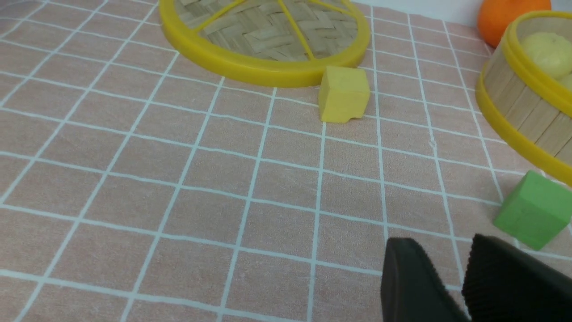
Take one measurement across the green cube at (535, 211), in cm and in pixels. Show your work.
Physical size ≈ 4.8 cm
Edges: (518, 240), (554, 182)
Apparent size = sqrt((554 - 518)^2 + (240 - 182)^2) = 68 px
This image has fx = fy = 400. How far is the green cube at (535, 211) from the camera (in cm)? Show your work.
Depth = focal length * physical size / apparent size = 400 * 4.8 / 68 = 28.2 cm
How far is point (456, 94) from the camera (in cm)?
41.0
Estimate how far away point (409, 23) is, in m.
0.506
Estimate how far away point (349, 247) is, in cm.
26.0
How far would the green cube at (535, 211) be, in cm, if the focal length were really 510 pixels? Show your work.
Depth = focal length * physical size / apparent size = 510 * 4.8 / 68 = 36.0 cm
